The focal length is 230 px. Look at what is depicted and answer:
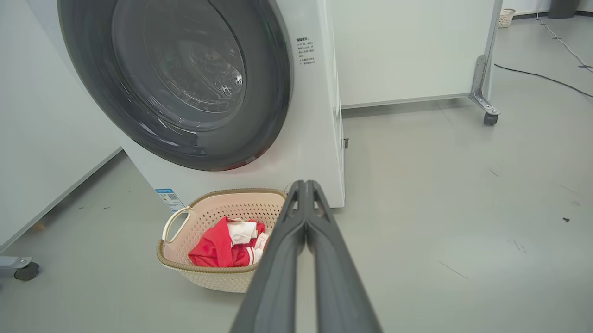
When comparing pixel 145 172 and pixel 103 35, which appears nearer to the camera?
pixel 103 35

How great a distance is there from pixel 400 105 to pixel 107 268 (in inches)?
52.04

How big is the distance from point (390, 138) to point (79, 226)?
50.08 inches

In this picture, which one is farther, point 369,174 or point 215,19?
point 369,174

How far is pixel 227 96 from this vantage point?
0.513 m

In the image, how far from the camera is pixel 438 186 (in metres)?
0.667

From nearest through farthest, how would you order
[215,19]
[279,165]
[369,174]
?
[215,19] < [279,165] < [369,174]

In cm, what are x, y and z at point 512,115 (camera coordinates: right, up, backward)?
(86.8, 20.0, -88.0)

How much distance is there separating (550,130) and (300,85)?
3.098ft

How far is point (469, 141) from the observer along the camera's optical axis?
80.3cm

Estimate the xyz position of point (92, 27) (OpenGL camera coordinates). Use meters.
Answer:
(-0.389, 0.265, -0.418)

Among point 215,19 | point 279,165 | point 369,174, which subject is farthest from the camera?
point 369,174

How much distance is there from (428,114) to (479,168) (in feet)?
1.289

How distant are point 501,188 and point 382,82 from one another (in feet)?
1.957

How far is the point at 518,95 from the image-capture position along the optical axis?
995mm

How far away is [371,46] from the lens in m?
0.899

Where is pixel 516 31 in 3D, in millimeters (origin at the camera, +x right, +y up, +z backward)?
(1841, 1117, -1795)

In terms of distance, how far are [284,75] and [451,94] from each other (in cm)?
91.7

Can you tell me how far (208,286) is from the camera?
48.8 centimetres

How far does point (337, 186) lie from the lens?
0.581 meters

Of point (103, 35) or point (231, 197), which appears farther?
point (231, 197)

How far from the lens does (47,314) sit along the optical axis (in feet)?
1.853

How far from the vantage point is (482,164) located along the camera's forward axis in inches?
27.56
